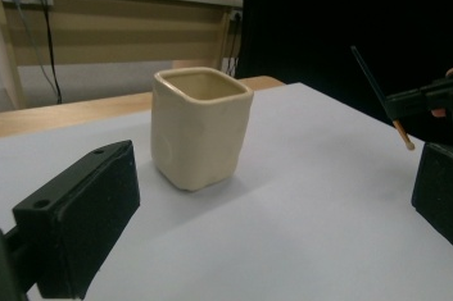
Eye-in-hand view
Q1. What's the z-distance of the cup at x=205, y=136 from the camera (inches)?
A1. Maybe 10.1 inches.

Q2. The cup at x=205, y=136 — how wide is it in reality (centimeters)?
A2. That'd be about 9.5 centimeters.

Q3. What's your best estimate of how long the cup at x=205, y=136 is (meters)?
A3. My estimate is 0.138 meters.

